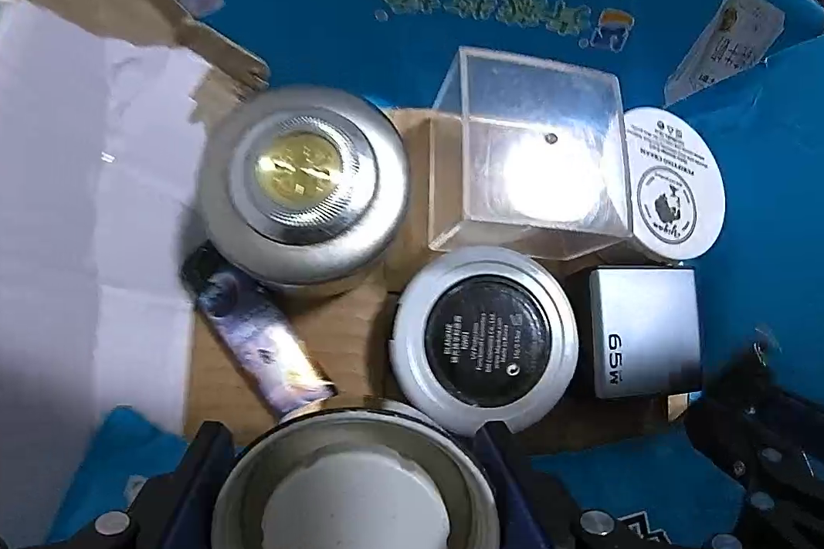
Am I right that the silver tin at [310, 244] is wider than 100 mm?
No.

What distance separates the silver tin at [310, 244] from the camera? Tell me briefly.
Close to 143 mm.

